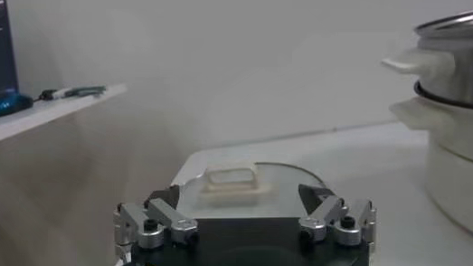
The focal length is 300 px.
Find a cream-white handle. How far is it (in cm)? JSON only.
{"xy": [427, 63], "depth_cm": 28.2}
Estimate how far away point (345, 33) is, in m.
0.633
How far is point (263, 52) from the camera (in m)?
0.672
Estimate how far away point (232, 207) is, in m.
0.452
